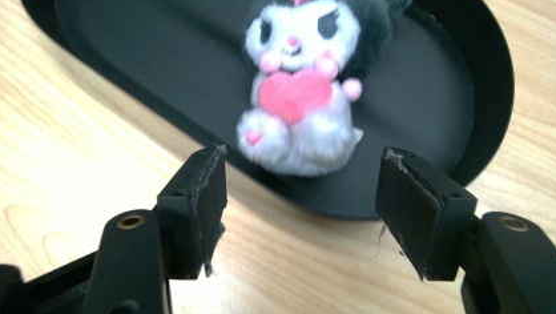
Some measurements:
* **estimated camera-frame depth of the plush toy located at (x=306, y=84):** 4.7 in.
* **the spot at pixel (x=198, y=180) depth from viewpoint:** 3.1 in.
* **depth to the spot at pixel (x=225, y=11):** 7.4 in.
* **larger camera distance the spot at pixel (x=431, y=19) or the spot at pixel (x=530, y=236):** The spot at pixel (x=431, y=19).
